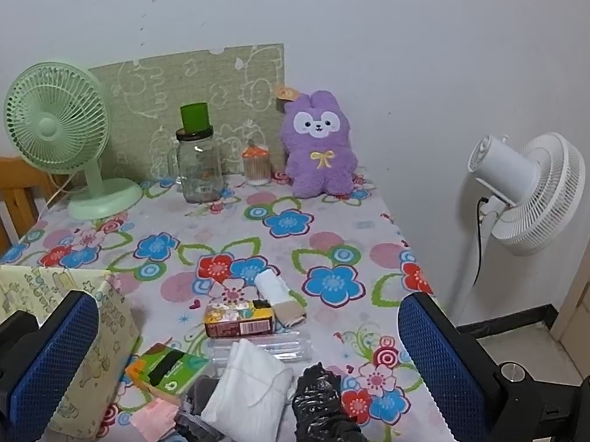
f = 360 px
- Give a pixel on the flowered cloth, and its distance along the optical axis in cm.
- <309, 223>, 58 cm
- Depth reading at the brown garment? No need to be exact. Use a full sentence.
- I can't see the brown garment here.
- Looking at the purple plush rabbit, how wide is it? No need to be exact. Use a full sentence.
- Side to side, the width of the purple plush rabbit is about 13 cm.
